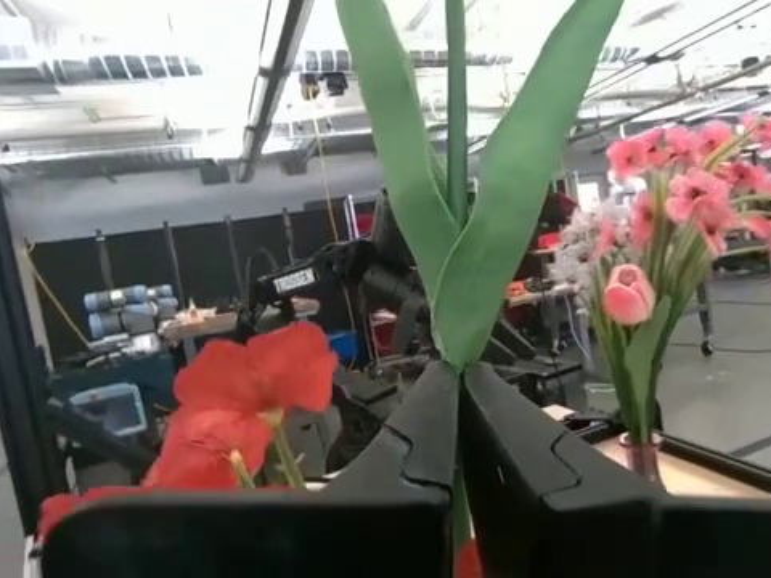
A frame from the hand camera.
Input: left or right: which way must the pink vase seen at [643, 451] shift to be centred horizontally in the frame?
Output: left
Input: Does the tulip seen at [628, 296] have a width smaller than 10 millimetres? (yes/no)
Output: no
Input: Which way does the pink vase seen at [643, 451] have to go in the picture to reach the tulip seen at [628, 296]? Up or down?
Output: up
